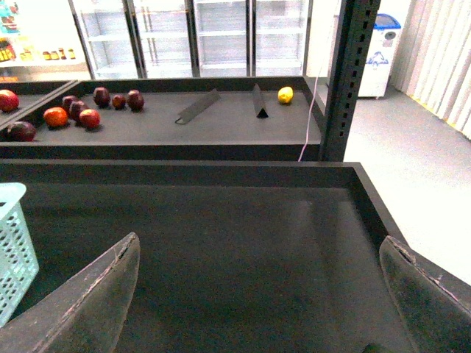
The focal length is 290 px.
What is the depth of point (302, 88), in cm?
147.4
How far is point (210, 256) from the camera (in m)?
0.616
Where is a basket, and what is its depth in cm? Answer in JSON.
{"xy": [18, 262], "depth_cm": 50.8}
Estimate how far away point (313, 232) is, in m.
0.670
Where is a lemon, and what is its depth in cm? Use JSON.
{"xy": [285, 93], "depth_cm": 132.7}
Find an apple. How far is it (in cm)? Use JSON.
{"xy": [9, 99], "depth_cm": 135.8}
